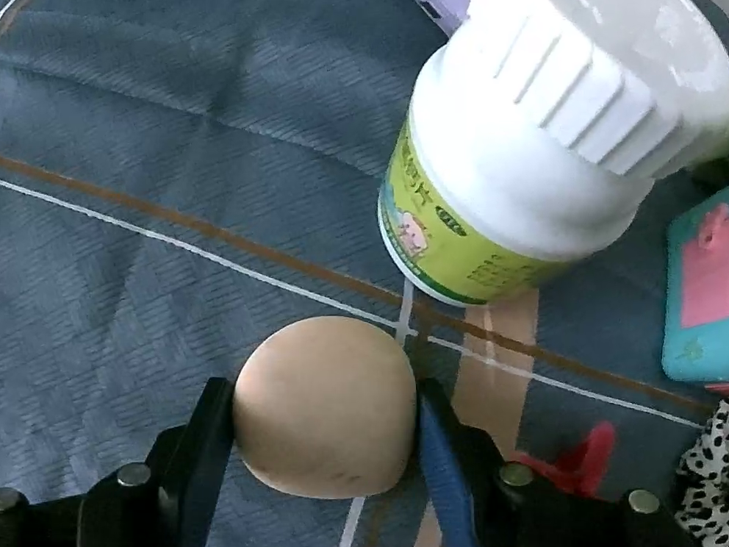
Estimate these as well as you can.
What's the minimum gripper opening that fits around the beige squishy ball (centimeters)? Number only.
4.6

I want the one farther from the camera, the white pill bottle or the beige squishy ball.
beige squishy ball

